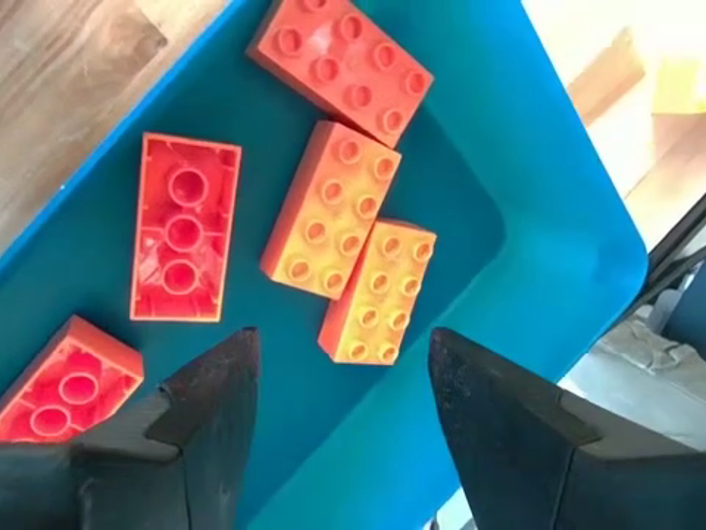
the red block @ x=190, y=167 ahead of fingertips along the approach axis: 0.064 m.
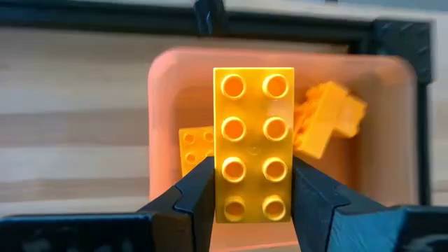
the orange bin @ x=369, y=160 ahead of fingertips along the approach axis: 0.091 m.
